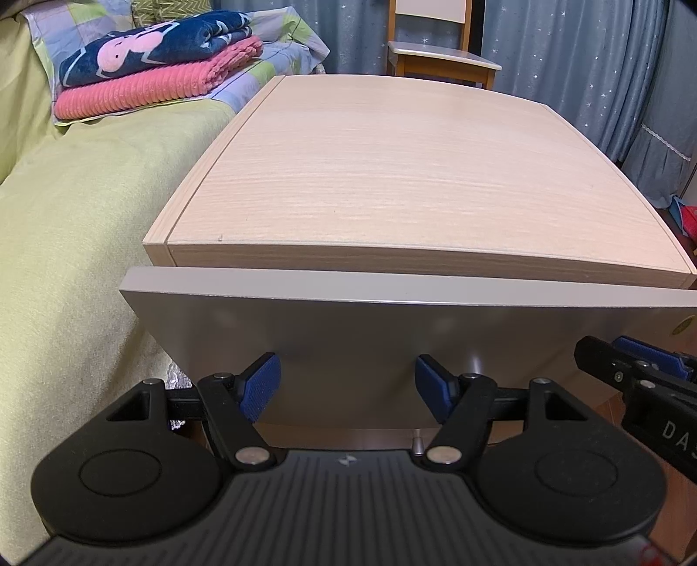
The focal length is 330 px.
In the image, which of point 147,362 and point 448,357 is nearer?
point 448,357

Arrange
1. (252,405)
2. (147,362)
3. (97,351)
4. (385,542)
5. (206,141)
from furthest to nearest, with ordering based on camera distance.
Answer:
(206,141) > (147,362) > (97,351) > (252,405) > (385,542)

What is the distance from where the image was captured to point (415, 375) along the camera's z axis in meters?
0.129

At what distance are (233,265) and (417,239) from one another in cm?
7.9

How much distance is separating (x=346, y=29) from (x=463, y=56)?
0.431 m

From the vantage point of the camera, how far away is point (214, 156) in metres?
0.178

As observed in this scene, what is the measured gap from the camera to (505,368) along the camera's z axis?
0.139m

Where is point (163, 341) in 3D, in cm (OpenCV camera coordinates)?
(-8.7, 2.8, 13.1)

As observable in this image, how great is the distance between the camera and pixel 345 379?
0.474ft

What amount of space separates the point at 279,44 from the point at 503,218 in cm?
106.4

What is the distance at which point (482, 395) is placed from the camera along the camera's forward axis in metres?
0.083

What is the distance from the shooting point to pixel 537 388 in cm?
8.0

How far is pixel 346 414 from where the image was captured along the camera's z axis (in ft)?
0.576

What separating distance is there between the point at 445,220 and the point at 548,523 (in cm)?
12.4

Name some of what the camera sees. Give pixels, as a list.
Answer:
- small metal knob [417, 445]

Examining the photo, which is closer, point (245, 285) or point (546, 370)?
point (245, 285)

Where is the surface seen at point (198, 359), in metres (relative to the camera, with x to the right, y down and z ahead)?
(-0.072, 0.037, 0.140)

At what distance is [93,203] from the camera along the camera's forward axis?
0.247 meters
